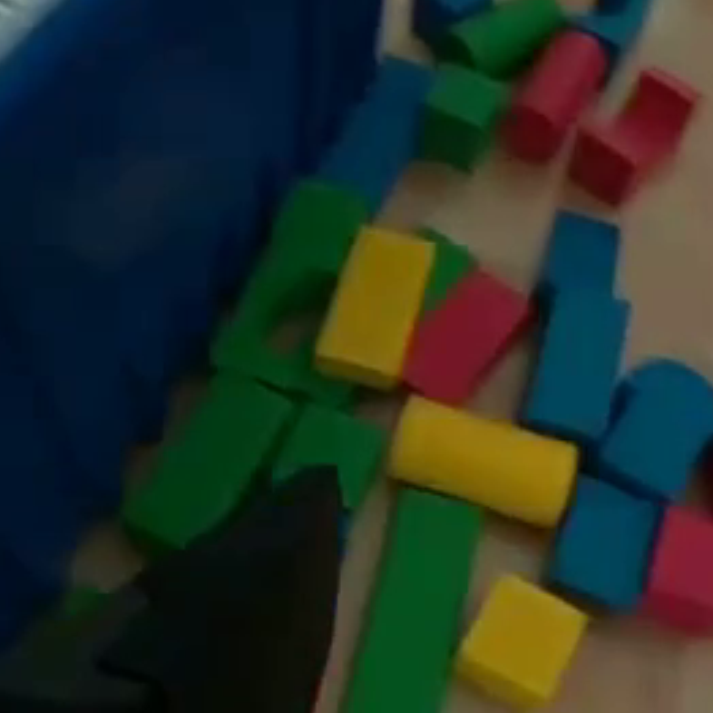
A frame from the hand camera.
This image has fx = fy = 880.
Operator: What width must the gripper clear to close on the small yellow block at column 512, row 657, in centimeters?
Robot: 3 centimeters
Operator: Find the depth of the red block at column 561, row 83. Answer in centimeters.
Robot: 40 centimeters
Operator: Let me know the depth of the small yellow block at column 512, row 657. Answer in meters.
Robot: 0.26 meters
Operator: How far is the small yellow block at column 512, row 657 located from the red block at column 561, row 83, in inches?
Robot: 10 inches
